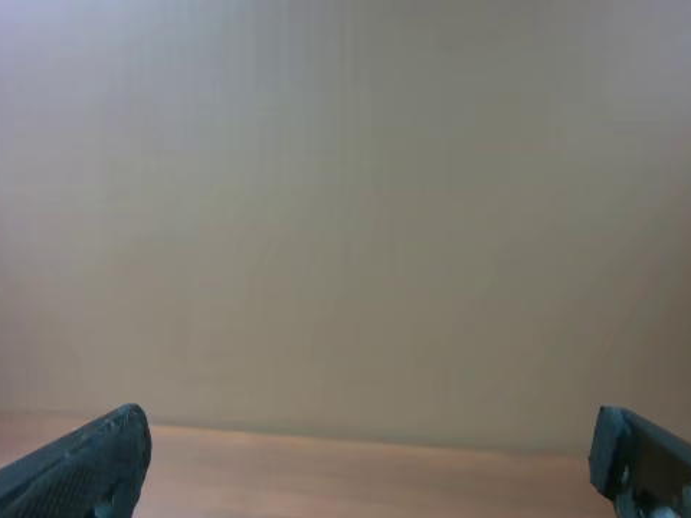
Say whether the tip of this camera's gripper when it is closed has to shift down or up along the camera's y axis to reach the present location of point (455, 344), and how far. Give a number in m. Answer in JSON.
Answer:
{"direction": "down", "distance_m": 0.085}

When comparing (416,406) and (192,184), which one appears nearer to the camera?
(416,406)

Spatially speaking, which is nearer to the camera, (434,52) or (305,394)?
(434,52)

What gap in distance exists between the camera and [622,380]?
58.1 cm

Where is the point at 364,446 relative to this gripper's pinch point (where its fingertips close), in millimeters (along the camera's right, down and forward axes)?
(22, 236, 576)

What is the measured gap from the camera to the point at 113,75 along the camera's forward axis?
29.07 inches

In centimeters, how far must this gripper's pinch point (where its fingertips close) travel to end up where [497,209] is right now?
55.3

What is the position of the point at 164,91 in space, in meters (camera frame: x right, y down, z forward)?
(-0.270, -0.252, 0.718)

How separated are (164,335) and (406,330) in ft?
1.30

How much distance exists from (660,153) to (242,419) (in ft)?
2.30

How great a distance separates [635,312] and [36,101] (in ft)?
3.12

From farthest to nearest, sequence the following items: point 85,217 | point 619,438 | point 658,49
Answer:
point 85,217, point 658,49, point 619,438

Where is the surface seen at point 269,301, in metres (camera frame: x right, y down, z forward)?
(-0.112, 0.064, 0.715)

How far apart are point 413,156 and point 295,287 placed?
25.6 cm

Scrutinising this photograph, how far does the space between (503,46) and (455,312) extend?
35.3cm

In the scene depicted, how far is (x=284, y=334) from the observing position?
2.347 feet

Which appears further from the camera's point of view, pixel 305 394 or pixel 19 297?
pixel 19 297

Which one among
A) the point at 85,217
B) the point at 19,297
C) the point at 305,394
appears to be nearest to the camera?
the point at 305,394

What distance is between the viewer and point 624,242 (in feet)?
1.85

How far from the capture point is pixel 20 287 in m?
0.84

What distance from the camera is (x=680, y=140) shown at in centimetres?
53.2

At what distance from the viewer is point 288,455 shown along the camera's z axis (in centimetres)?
66.4

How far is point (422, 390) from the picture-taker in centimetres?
66.2

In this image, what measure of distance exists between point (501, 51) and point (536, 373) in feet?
1.40

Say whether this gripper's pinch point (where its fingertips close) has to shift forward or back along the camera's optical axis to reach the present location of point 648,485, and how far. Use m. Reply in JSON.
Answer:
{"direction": "back", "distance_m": 0.018}

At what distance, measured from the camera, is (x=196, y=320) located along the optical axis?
756 millimetres

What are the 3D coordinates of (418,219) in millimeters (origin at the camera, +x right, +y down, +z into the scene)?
(100, -54, 634)
